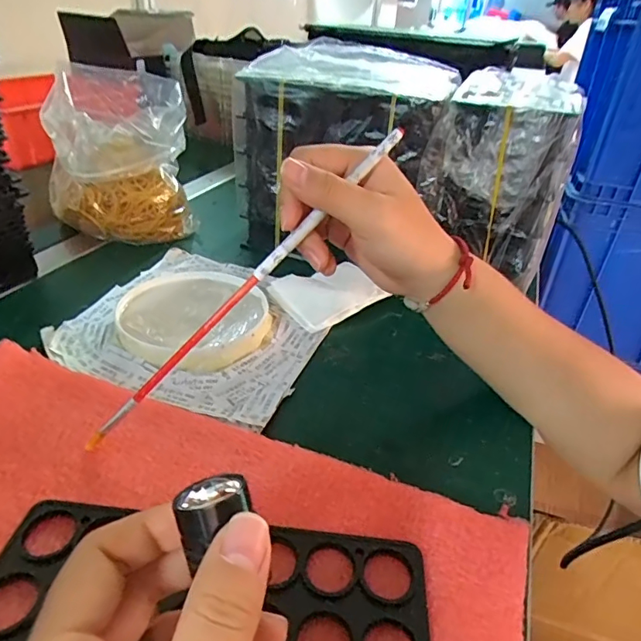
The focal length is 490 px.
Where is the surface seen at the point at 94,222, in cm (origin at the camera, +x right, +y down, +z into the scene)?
(-23.2, -10.1, 50.1)

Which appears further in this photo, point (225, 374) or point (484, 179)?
point (484, 179)

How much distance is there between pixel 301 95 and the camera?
1.400ft

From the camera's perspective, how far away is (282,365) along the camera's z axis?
371mm

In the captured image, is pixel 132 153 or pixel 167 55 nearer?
pixel 132 153

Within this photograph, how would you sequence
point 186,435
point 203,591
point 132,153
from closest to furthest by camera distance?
point 203,591
point 186,435
point 132,153

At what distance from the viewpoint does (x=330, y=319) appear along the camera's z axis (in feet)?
1.368

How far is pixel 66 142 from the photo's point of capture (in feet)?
1.525

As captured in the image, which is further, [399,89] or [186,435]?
[399,89]

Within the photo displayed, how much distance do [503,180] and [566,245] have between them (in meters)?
0.485

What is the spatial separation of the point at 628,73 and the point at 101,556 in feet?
3.120

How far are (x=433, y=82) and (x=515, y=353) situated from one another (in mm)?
366

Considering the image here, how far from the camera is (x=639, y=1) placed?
2.148 feet

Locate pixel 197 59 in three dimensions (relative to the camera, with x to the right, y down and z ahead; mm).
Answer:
(-208, -440, 819)

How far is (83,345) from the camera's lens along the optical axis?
0.372 metres

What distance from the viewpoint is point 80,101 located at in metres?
0.522

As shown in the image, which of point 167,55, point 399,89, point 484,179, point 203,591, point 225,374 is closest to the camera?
point 203,591

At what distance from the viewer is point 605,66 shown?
0.790 m

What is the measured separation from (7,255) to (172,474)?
28.5cm

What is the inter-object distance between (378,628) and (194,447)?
0.458 ft

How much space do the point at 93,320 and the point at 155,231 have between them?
152mm

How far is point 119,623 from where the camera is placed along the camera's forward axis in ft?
0.507

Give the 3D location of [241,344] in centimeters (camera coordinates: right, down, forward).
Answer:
(-6.0, 1.9, 37.1)
